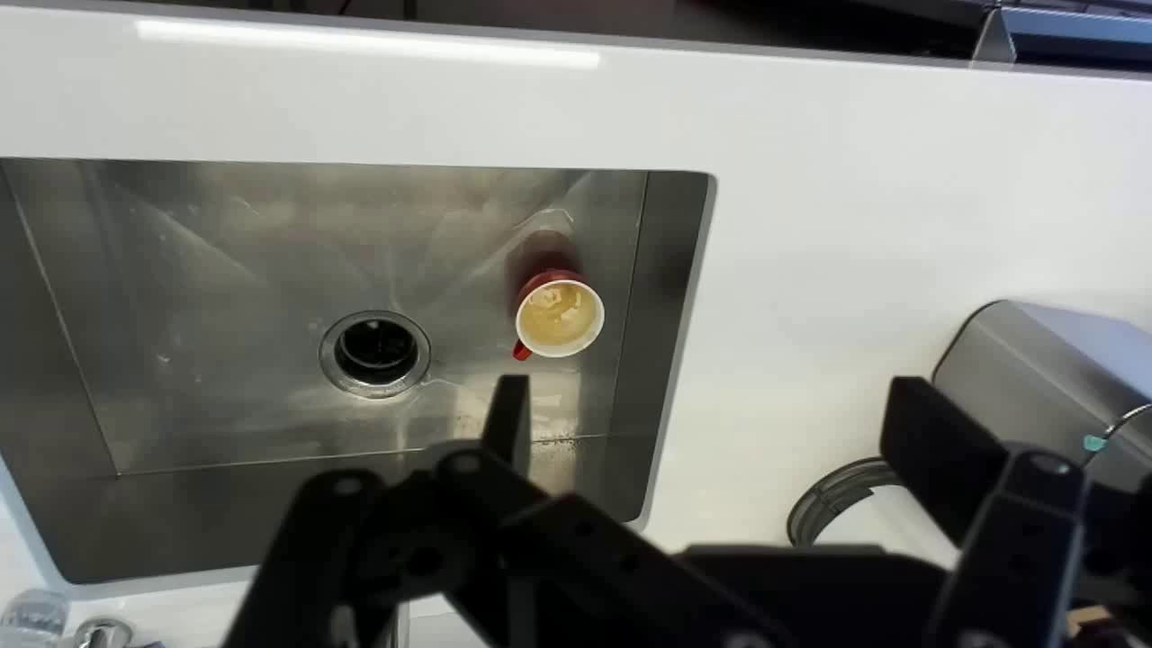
> Relative position in the image: is the red cup right or left of the drain?
A) left
B) right
B
> Would the red cup turn out narrow enough for fingers spreading to 1.7 inches?
A) Yes
B) No
B
